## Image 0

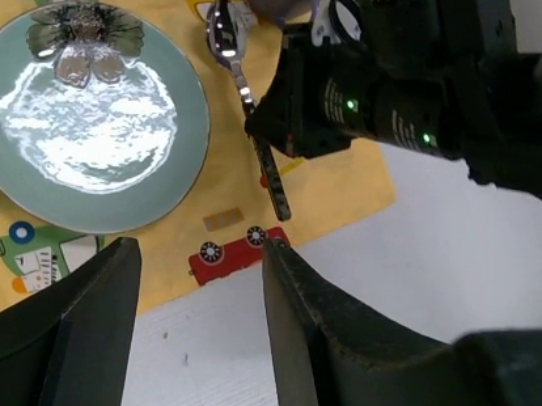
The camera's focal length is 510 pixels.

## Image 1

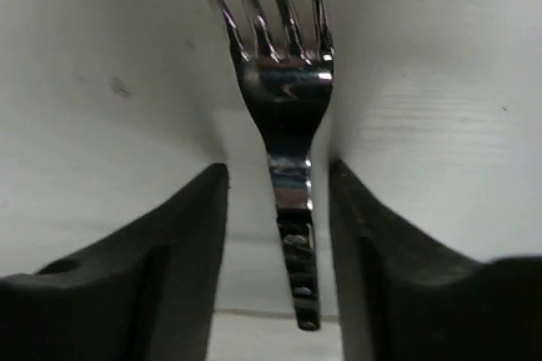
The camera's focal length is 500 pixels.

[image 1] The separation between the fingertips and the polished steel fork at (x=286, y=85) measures 4.3 cm.
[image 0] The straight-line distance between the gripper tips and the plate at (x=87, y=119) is 30.6 cm.
